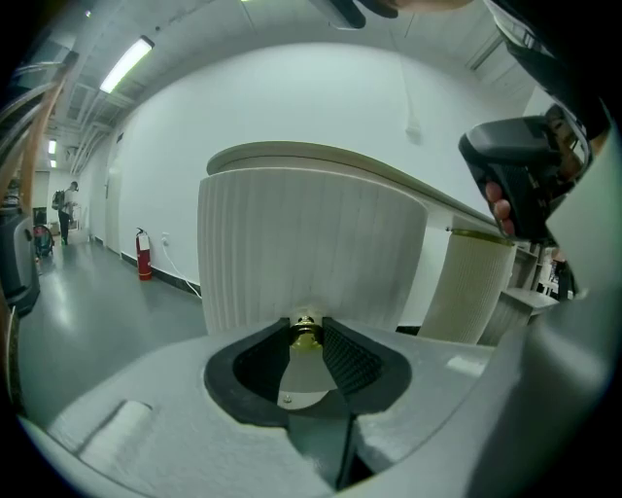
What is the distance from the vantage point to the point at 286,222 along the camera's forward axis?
108 millimetres

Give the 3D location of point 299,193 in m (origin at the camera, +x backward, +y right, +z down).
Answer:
(-0.105, -0.008, -0.041)

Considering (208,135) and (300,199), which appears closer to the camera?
(300,199)

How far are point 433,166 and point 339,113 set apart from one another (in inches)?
26.18

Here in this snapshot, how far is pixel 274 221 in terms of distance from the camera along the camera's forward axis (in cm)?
10.9

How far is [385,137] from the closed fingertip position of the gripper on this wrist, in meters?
1.004

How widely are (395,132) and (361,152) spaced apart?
269 mm

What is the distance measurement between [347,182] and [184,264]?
1393 mm

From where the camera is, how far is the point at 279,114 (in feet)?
2.387

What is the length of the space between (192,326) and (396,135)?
1.725 meters

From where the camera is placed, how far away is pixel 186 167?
0.859 meters

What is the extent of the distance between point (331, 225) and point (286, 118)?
1015 millimetres

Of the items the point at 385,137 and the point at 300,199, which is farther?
the point at 385,137

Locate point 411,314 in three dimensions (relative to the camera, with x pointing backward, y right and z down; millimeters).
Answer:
(-867, 721, 479)

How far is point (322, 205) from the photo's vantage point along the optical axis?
0.351 feet

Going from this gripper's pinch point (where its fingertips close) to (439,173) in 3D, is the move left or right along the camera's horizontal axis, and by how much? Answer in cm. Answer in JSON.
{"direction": "right", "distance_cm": 80.4}

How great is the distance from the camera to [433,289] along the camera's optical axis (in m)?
0.824

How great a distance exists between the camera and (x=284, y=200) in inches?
4.18

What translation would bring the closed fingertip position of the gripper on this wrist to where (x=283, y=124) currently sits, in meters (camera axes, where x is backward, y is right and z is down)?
(-0.627, -0.174, -0.815)

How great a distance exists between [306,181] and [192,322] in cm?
114.1

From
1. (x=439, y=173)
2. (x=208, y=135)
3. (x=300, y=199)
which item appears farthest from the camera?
(x=208, y=135)

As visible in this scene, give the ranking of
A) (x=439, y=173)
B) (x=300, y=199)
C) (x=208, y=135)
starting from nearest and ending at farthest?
1. (x=300, y=199)
2. (x=439, y=173)
3. (x=208, y=135)

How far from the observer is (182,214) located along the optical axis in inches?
36.23

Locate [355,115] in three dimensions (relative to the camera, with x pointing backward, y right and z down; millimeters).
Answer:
(-679, 269, -793)

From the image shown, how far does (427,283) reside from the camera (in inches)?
32.47
